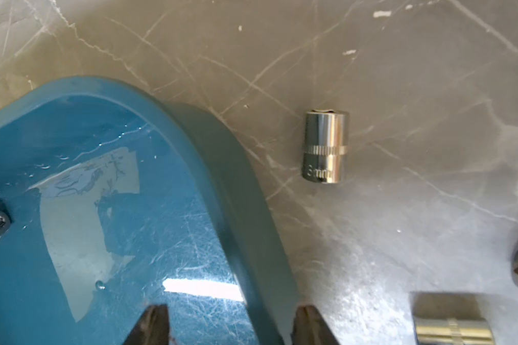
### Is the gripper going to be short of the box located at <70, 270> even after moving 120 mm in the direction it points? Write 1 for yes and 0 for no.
0

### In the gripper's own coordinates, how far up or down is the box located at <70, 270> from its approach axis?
down 70 mm

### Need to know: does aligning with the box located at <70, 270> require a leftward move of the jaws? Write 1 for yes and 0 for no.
1

